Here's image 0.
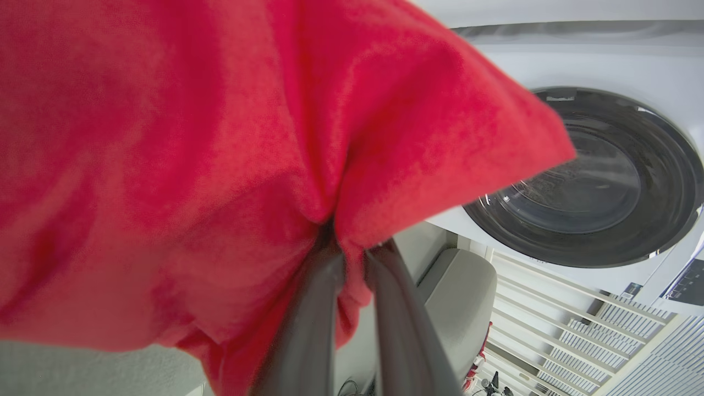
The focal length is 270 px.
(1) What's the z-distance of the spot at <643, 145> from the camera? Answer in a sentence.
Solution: It's 42.9 centimeters away.
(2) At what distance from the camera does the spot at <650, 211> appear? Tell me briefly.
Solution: 46.4 centimeters from the camera.
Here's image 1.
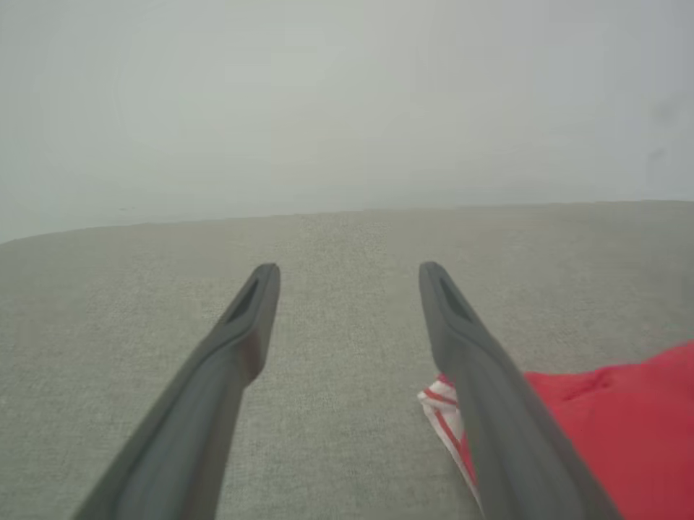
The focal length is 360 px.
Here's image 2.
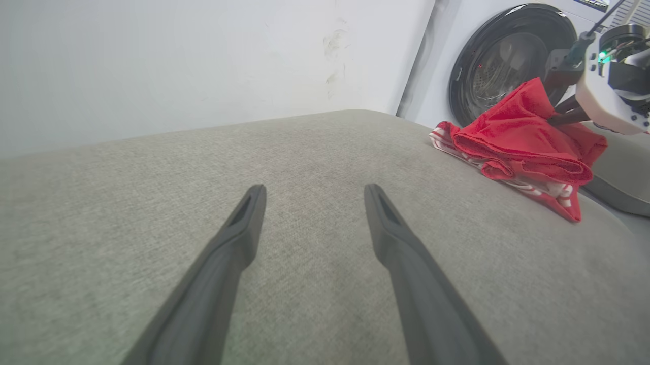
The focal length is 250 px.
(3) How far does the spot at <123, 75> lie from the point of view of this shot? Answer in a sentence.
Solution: The spot at <123, 75> sits about 36.2 centimeters away.
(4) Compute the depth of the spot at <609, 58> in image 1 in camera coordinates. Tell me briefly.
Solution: Maybe 57.5 centimeters.
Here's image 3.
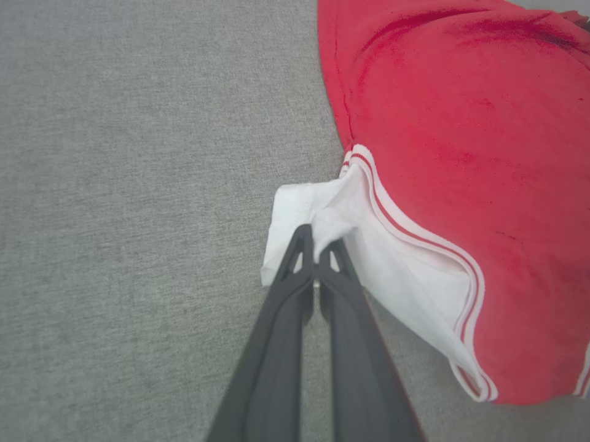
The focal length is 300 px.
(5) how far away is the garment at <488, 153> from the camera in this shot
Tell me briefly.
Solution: Estimated at 21.4 centimeters.
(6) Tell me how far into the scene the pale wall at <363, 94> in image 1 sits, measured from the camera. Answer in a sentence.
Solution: Its depth is about 56.2 centimeters.
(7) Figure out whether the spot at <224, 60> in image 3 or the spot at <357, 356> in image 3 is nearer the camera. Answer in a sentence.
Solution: The spot at <357, 356> in image 3 is nearer.
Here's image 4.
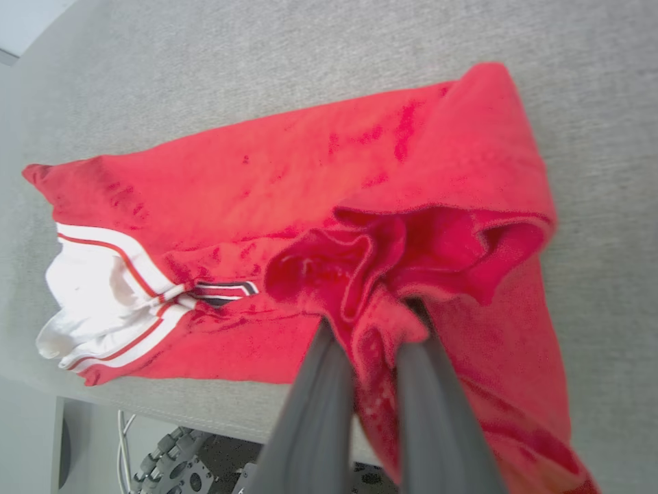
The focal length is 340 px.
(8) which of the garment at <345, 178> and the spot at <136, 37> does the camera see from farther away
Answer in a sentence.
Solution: The spot at <136, 37> is more distant.
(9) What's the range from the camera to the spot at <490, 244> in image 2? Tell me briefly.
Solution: 18.9 centimeters from the camera.
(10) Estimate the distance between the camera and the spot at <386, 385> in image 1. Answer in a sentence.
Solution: It's about 22.9 centimeters away.
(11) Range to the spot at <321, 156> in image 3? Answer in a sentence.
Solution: I'd estimate 19.5 centimeters.
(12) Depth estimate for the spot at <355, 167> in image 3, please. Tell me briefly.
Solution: Maybe 17.9 centimeters.
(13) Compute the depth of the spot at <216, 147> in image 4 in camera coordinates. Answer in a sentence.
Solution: The depth is 22.5 centimeters.
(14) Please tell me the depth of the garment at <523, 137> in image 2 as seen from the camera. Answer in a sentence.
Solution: The depth is 29.4 centimeters.
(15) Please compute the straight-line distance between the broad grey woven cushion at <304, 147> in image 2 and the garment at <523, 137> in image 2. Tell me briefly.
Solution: 26.4 centimeters or so.
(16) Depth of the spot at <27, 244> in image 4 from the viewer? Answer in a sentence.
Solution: It's 38.3 centimeters away.
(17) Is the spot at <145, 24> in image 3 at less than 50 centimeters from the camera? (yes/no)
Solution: Yes.
